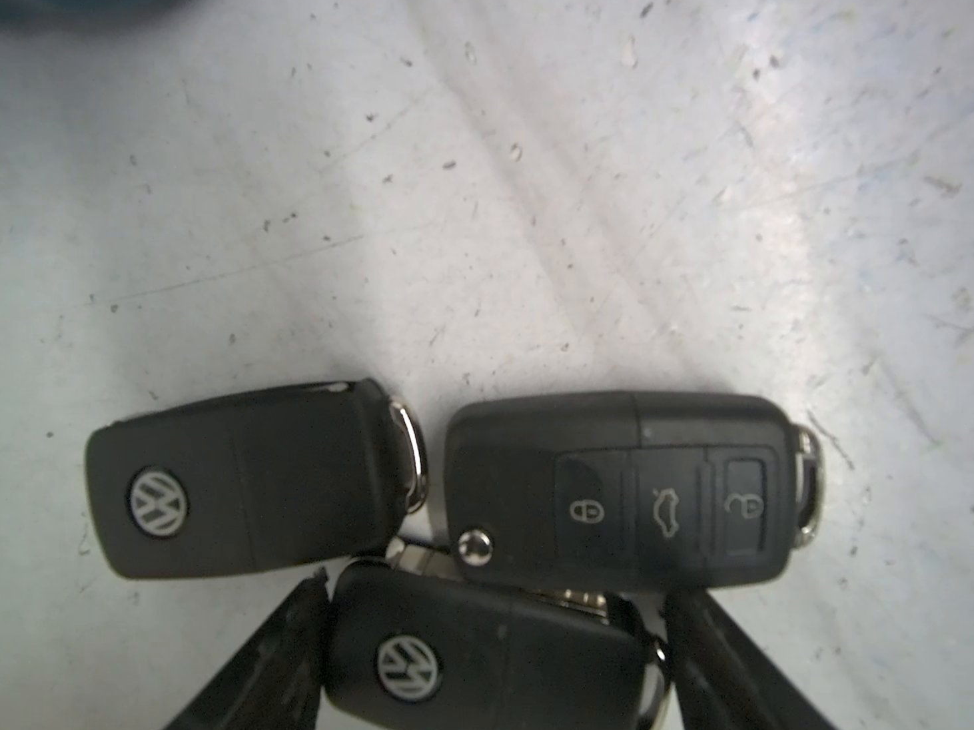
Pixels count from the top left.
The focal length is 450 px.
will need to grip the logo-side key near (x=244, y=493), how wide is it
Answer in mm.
Around 32 mm, I'd say.
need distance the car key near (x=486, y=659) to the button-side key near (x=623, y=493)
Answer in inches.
Best guess: 1.5 in.
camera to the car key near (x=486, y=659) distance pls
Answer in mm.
Its depth is about 81 mm.
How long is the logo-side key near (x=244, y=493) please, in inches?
It's 2.5 in long.
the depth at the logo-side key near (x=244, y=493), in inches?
I'd say 3.3 in.
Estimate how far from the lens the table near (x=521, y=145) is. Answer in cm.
I'd say 8.8 cm.
